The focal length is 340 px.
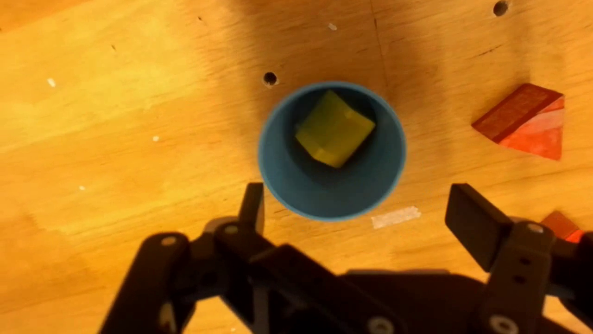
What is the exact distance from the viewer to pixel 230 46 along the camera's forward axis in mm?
237

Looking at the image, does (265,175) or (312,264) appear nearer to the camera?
(312,264)

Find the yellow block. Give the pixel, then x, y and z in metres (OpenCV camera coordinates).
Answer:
[336, 130], at (0.025, -0.025, 0.223)

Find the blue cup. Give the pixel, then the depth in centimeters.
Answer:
(324, 202), 22.0 centimeters

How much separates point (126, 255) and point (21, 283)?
0.117 metres

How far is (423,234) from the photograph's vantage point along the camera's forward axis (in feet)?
0.958

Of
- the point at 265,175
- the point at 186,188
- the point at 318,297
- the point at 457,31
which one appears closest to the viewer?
the point at 318,297

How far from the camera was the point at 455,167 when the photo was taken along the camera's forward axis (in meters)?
0.266

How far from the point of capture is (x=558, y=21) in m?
0.223

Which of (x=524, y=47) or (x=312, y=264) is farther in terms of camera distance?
(x=524, y=47)

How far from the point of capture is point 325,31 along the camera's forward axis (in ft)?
0.752

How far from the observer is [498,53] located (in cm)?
23.2

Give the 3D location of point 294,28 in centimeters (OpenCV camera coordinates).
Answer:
(-0.2, -9.5, 22.9)

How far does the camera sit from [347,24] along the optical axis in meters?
0.227

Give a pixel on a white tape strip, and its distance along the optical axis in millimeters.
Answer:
[396,217], 285 millimeters

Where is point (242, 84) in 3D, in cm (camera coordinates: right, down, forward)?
(-4.0, -6.0, 24.5)

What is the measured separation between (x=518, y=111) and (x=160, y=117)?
251mm

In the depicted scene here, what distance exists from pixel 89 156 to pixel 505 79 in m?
0.319

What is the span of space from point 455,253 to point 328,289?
0.846 ft

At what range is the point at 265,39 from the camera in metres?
0.232
